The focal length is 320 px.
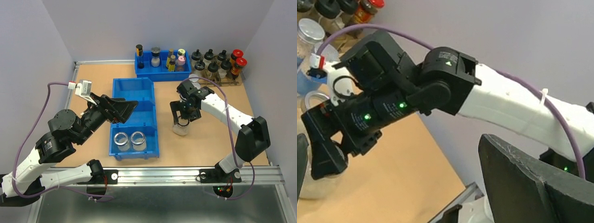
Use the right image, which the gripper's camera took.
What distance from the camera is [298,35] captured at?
0.566 m

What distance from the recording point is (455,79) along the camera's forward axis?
1.208ft

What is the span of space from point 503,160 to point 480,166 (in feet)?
2.606

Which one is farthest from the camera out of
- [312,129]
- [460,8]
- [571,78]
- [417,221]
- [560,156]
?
[460,8]

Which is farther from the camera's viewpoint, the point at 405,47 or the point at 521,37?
the point at 405,47

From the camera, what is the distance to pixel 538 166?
0.106m

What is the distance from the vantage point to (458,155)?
92.7cm

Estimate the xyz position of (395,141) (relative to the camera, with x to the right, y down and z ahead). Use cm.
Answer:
(-12.9, 7.6, 80.0)

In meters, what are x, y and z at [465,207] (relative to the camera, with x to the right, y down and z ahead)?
(0.036, 0.180, 0.604)

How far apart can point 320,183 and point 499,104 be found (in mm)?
338

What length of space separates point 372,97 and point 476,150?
1.749 ft

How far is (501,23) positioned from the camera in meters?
0.799

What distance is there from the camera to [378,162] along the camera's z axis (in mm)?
720

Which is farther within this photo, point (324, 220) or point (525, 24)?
point (525, 24)

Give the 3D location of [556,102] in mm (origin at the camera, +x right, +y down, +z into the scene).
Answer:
(143, -12, 430)

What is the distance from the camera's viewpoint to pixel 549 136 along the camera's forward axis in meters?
0.428

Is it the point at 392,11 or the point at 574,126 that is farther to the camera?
the point at 392,11

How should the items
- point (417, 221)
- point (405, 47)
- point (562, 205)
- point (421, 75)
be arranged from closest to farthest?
point (562, 205) < point (421, 75) < point (417, 221) < point (405, 47)

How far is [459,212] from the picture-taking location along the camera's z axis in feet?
1.994

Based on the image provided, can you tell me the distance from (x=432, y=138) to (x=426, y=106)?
53.7 centimetres

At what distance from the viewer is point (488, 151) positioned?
0.145 meters

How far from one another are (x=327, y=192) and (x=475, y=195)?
0.461m

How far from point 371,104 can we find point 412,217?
0.377 m
